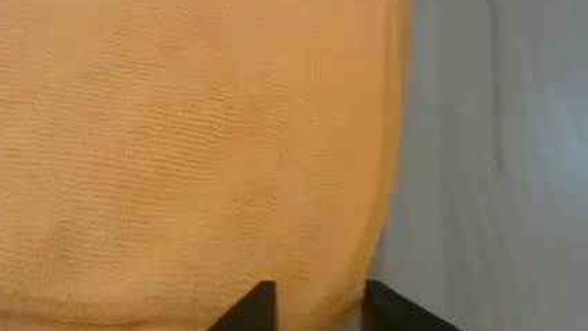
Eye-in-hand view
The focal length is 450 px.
Query: How far across, left or right, is the orange towel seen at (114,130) from the jaws, in centimeters? Format: JSON Count right as positive.
Result: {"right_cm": -6.2}
Query: Please estimate how far the orange towel lies ahead of the gripper tips along its pointing axis. [centimeters] Format: JSON
Result: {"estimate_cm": 4.6}
Query: Which direction along the image's vertical axis must the gripper shift to point at the orange towel? Format: JSON
Result: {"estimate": "up"}
